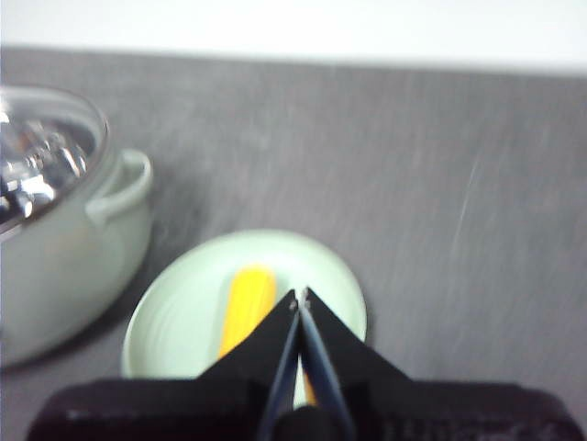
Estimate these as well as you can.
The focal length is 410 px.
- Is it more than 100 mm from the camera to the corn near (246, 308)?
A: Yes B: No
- A
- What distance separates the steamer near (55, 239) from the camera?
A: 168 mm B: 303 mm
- B
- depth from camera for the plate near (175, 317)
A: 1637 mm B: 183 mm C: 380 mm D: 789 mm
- C
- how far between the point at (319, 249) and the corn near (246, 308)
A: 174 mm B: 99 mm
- B
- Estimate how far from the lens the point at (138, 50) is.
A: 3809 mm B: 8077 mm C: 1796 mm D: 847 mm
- D
